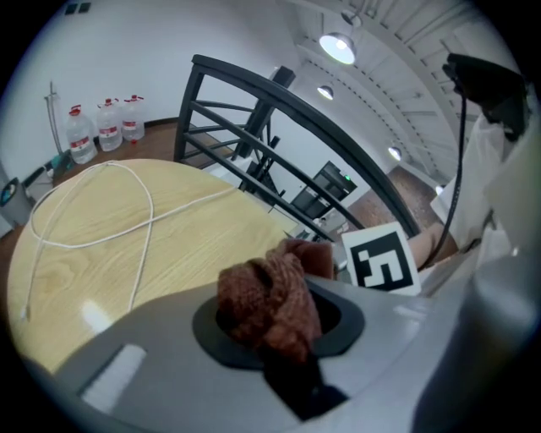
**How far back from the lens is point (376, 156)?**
Maybe 297 centimeters.

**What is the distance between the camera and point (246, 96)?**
Close to 183 centimeters.

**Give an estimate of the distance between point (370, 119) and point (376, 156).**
Straight line: 106 centimeters.

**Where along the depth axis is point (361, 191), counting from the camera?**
The depth is 354 centimeters.

